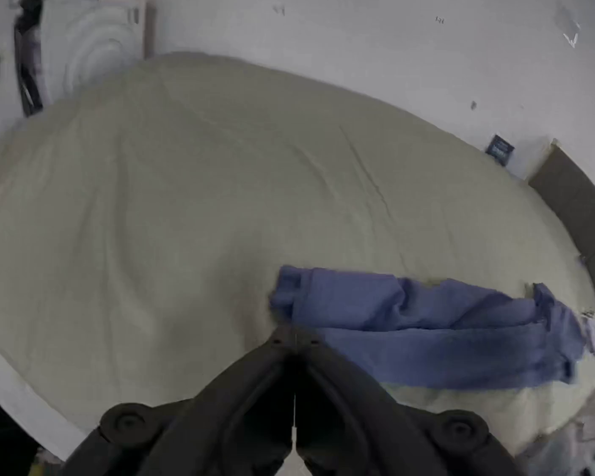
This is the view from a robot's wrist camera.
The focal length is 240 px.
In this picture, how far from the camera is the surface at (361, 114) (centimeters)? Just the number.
60.7
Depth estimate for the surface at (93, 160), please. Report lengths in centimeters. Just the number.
25.0
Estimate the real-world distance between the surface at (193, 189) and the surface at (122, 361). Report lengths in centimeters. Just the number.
20.0
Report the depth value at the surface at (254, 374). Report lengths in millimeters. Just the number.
72
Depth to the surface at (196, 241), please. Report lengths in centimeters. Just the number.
22.5
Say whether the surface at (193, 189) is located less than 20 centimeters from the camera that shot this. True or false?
false
